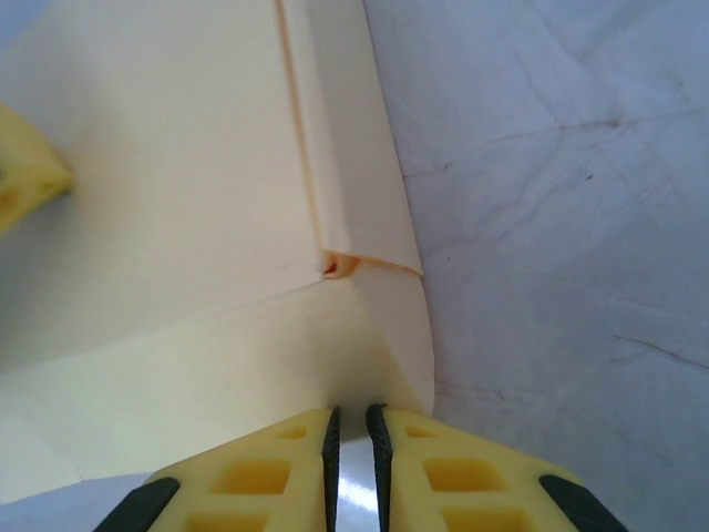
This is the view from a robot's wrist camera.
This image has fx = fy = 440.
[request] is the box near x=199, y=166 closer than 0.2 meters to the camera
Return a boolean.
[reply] true
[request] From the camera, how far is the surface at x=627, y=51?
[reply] 9.1 centimeters
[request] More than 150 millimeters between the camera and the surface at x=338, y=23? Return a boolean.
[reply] false
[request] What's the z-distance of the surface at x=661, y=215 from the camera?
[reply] 8.5 centimeters
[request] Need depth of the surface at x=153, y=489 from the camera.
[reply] 6.0 centimeters
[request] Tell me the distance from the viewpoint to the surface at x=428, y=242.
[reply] 10.8 centimeters
